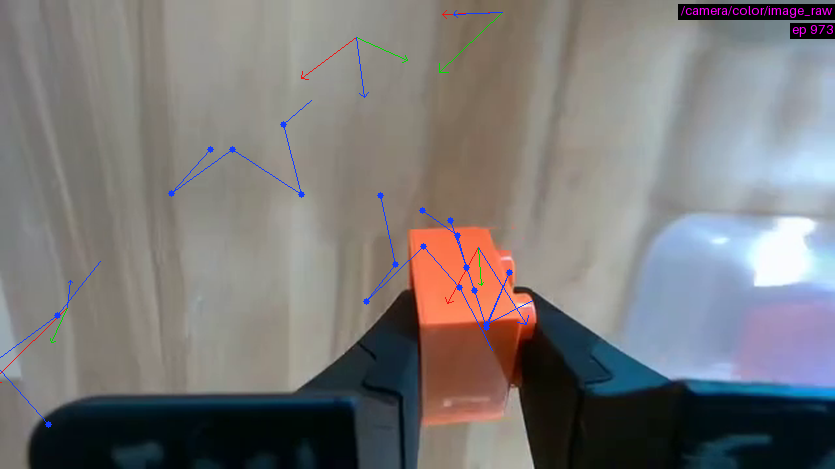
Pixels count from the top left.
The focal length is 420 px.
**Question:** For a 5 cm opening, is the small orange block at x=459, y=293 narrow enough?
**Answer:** Yes.

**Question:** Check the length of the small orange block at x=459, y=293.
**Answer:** About 4.5 cm.

